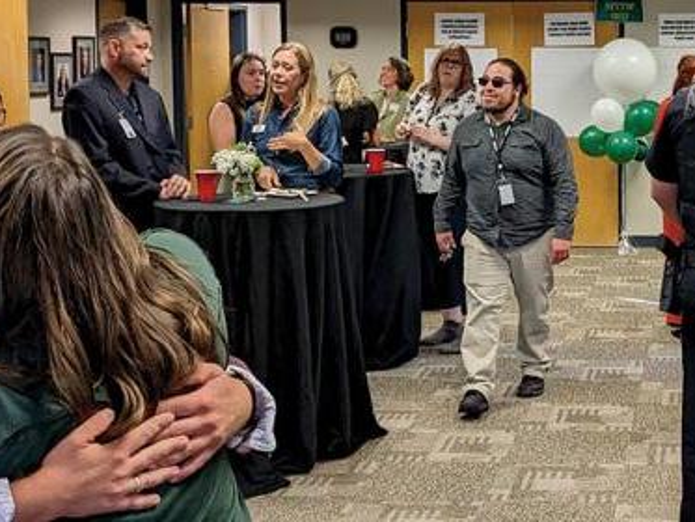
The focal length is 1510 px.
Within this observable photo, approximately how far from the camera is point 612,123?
35.7 feet

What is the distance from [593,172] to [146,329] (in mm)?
10540

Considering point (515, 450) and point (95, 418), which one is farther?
point (515, 450)

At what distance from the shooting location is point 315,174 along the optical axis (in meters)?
6.03

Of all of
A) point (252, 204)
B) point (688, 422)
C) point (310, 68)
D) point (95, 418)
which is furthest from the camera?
point (310, 68)

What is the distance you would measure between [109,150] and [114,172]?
6.3 inches

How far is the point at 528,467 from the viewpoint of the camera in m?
5.03

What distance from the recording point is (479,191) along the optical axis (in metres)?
5.80

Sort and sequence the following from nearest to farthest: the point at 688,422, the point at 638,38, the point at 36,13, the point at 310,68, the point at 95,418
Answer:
the point at 95,418 < the point at 688,422 < the point at 310,68 < the point at 36,13 < the point at 638,38

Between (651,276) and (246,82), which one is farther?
(651,276)

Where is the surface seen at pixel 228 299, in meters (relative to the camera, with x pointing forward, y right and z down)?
(4.83, -0.38, 0.12)

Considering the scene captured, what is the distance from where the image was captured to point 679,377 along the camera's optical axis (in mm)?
6552

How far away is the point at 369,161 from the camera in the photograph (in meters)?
6.87

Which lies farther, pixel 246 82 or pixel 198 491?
pixel 246 82

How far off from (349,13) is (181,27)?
133cm

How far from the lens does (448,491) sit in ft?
15.6

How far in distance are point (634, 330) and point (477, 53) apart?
4595 mm

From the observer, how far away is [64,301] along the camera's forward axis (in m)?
1.44

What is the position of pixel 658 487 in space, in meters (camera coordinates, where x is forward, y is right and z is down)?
(4.74, 0.98, 0.71)

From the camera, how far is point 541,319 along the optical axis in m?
6.05

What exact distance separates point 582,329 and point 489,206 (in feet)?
7.47

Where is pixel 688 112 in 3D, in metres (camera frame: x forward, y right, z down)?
(3.42, 0.78, -0.34)

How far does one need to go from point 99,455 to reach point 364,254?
5333mm
